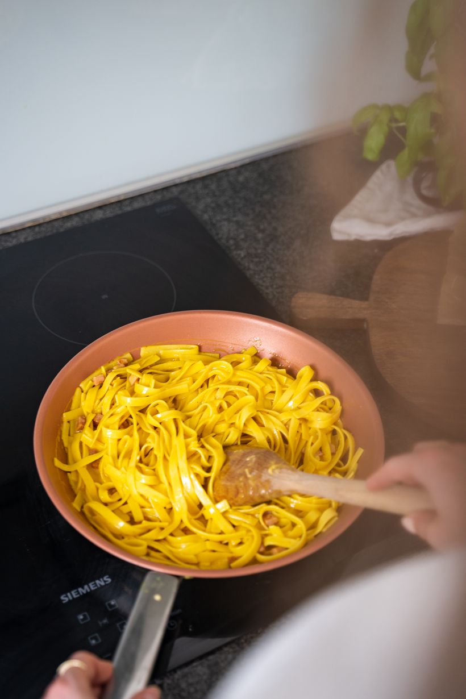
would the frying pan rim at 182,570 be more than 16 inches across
no
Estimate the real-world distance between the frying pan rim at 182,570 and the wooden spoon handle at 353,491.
5.7 inches
